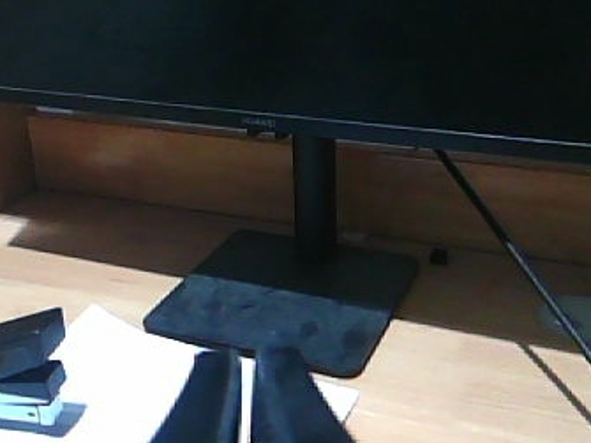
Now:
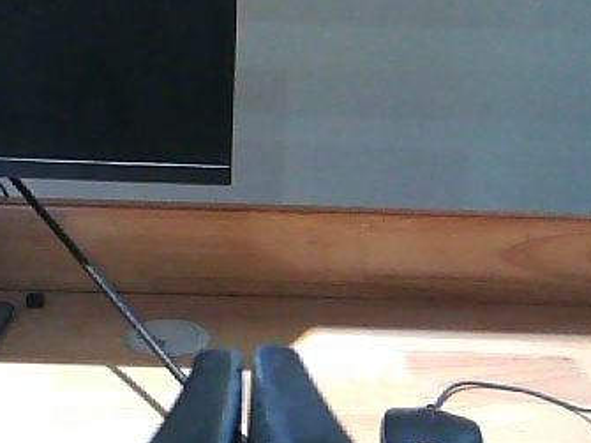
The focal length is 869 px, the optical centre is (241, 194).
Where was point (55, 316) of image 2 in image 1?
[461, 278]
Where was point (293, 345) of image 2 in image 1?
out of view
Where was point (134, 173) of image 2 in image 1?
[572, 154]
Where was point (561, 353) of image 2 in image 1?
out of view
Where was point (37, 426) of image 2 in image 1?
[446, 399]
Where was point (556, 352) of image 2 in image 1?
out of view
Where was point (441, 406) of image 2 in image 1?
out of view
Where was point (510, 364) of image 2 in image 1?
out of view
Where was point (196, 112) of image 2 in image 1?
out of view
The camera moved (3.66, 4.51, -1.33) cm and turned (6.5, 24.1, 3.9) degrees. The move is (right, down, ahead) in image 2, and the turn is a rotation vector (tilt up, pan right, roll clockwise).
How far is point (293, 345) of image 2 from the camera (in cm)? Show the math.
Match in image 1: out of view, so can't triangulate
Estimated depth ~ 68.4 cm
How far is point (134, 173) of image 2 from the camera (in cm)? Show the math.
Match in image 1: (572, 154)
Lens distortion: small
Corrected for the turn = (572, 154) rotated by (-6.5, -24.1, -3.9) degrees = (192, 245)
Disparity in y = 245 - 173 = 72 px
Pixels from centre = 245 - 194 = 51 px
Depth = (focal length * move down - pixels from centre * move ahead) / disparity = (869 * 4.51 - 51 * (-1.33)) / 72 = (3919.19 - (-67.83)) / 72 = 3987.02 / 72 = 55.4 cm
